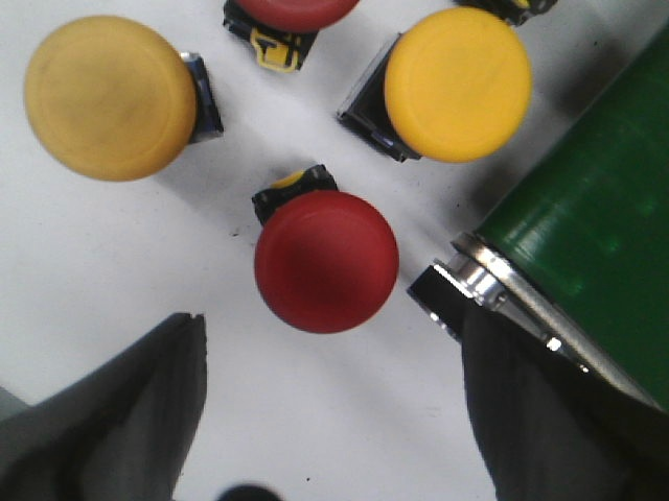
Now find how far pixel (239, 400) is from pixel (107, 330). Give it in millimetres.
Approximately 61 mm
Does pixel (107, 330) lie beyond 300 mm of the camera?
No
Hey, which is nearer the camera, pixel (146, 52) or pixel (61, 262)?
Pixel (146, 52)
